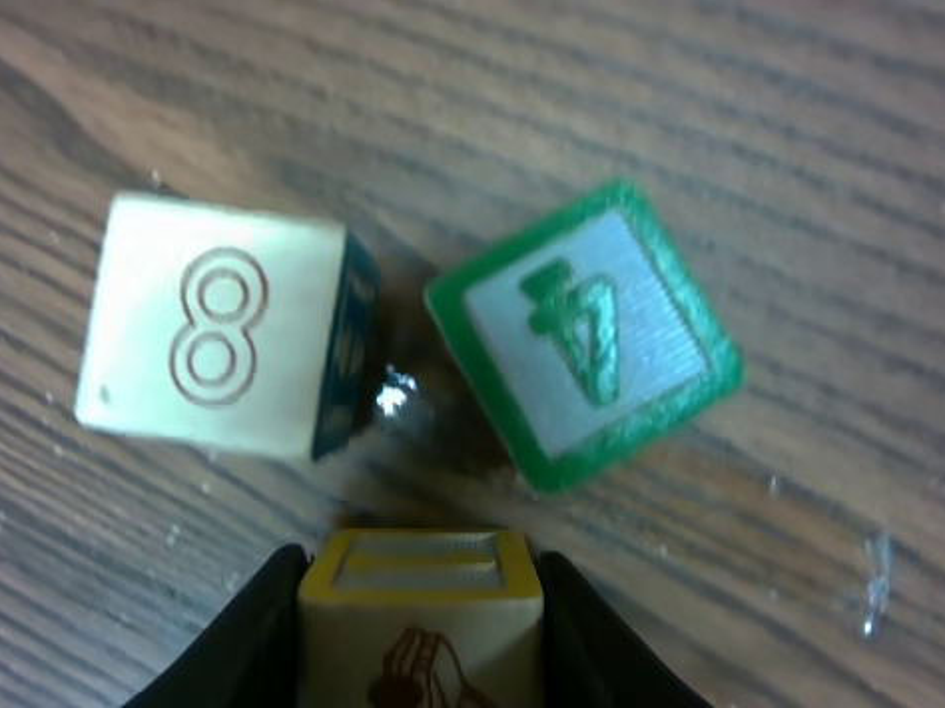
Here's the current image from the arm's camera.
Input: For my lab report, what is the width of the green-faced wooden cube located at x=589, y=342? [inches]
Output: 1.1
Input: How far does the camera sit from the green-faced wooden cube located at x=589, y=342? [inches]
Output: 3.0
